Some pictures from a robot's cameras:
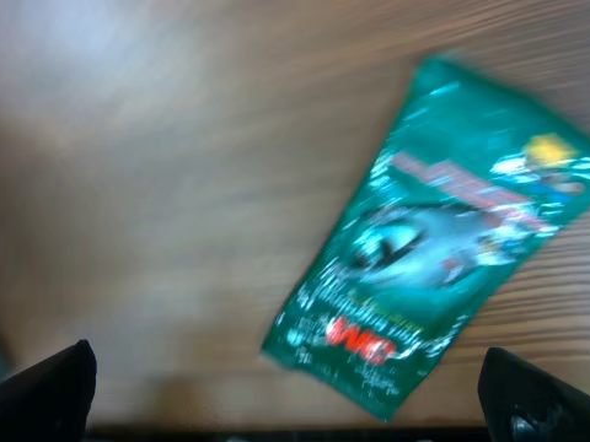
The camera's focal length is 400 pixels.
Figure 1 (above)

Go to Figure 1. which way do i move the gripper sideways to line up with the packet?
right
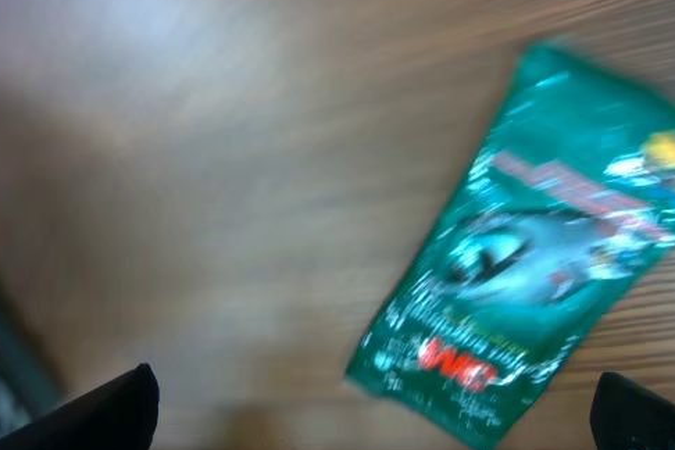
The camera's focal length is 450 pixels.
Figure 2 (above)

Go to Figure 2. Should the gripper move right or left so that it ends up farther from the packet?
left
